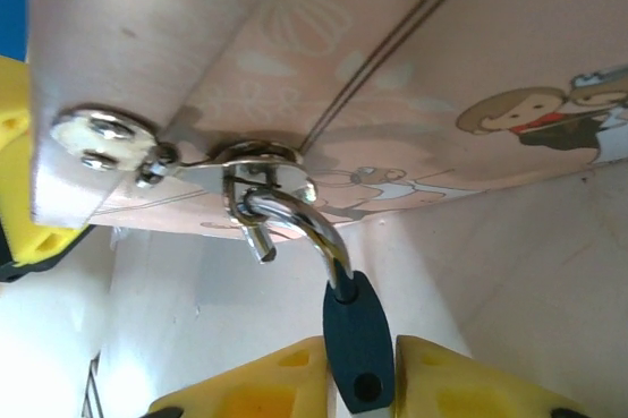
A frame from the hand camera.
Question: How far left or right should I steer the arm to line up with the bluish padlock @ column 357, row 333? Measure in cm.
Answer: left: 0.2 cm

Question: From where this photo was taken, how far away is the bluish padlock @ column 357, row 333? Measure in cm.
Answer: about 8.0 cm

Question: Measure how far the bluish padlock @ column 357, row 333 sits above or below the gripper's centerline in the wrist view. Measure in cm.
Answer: up: 1.5 cm

